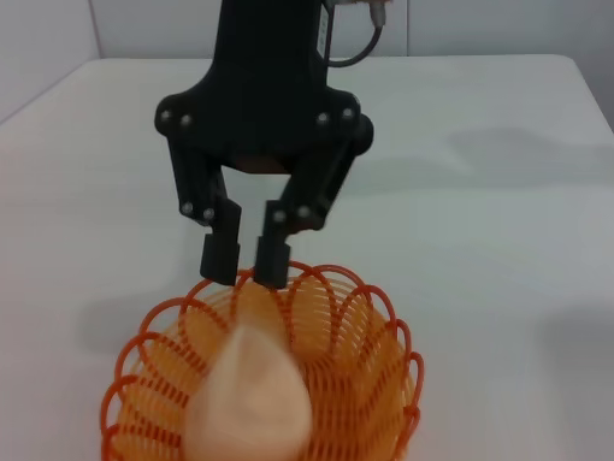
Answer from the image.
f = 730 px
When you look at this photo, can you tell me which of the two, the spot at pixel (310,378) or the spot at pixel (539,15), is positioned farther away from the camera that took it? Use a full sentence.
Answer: Of the spot at pixel (310,378) and the spot at pixel (539,15), the one farther from the camera is the spot at pixel (539,15).
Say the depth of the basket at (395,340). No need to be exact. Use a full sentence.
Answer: The distance between the lens and the basket at (395,340) is 0.35 metres.
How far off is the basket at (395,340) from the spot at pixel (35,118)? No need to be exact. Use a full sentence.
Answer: From the spot at pixel (35,118) to the basket at (395,340) it is 0.53 metres.
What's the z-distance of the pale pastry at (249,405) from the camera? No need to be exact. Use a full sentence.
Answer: The camera sees the pale pastry at (249,405) at a depth of 0.31 metres.
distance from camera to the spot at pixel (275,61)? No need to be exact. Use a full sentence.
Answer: The distance from the camera to the spot at pixel (275,61) comes out to 0.31 metres.
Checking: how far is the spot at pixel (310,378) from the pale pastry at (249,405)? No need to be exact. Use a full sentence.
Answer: Between the spot at pixel (310,378) and the pale pastry at (249,405), the distance is 0.06 metres.
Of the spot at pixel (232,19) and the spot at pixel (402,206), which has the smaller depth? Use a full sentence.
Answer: Checking the spot at pixel (232,19) against the spot at pixel (402,206), the one with less depth is the spot at pixel (232,19).
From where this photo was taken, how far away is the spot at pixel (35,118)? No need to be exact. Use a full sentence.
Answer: From where the picture was taken, the spot at pixel (35,118) is about 0.75 metres away.
